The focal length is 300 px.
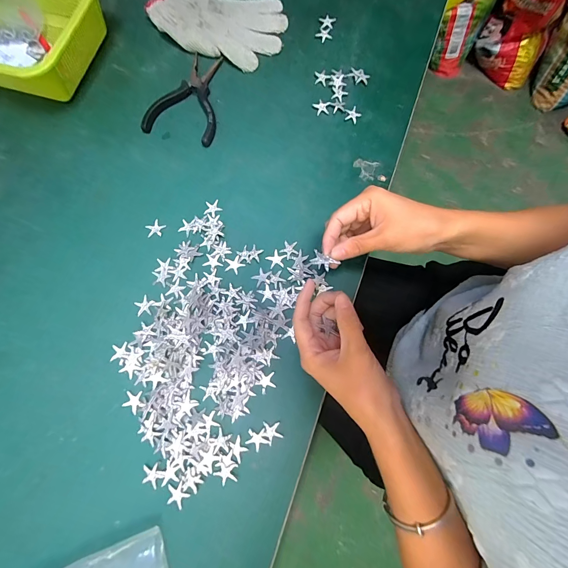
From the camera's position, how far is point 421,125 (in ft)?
4.180

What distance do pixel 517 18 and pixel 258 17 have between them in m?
1.382

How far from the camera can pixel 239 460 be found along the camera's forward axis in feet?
1.032

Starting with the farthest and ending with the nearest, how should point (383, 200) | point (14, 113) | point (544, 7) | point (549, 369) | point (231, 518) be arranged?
1. point (544, 7)
2. point (14, 113)
3. point (231, 518)
4. point (383, 200)
5. point (549, 369)

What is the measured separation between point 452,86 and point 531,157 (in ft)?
1.547

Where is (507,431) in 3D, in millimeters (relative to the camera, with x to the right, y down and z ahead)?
(129, 85, 178)

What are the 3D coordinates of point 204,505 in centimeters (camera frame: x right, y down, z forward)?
(-8.0, 22.1, 30.8)

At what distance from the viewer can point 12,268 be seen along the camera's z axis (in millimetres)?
367

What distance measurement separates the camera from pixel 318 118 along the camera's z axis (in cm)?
41.4

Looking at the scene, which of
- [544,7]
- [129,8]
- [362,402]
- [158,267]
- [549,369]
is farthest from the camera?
[544,7]

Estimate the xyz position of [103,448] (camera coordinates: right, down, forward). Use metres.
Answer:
(-0.189, 0.172, 0.318)

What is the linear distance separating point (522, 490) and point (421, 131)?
1419mm

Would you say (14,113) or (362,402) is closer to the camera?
(362,402)

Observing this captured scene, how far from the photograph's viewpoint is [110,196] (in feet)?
1.269

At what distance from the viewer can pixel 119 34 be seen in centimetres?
45.4

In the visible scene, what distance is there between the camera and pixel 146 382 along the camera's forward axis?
1.066ft

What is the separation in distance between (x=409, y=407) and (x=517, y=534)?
0.115 m

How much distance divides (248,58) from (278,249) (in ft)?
0.968

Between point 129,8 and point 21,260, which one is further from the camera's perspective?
point 129,8

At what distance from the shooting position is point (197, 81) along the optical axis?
41.8 centimetres

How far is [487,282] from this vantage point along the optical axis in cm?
41.0

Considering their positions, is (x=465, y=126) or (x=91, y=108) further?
(x=465, y=126)

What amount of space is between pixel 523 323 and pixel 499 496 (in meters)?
0.103
